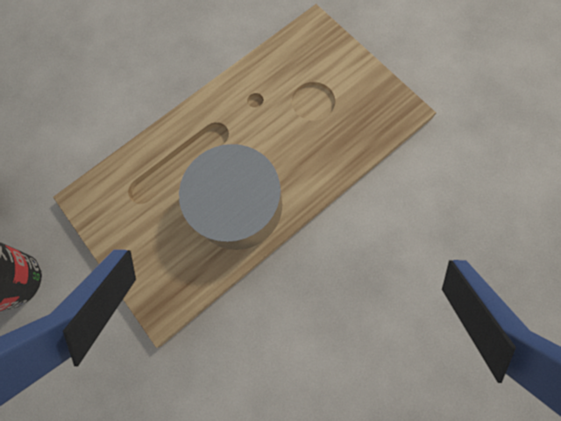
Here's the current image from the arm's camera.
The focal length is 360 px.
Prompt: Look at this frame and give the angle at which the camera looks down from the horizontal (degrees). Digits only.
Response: 75

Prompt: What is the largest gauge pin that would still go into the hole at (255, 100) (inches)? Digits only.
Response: 0.4

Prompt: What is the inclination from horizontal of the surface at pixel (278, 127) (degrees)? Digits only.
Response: 0

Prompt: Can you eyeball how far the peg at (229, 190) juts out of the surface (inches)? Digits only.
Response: 1.1

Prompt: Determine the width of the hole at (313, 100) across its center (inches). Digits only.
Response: 1.1

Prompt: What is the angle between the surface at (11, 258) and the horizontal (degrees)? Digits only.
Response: 81

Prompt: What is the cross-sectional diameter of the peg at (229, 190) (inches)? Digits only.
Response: 2.1

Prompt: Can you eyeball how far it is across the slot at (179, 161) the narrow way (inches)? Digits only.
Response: 0.7

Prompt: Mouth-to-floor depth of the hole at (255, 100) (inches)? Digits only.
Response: 0.2

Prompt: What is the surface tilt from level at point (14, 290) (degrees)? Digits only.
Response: 81

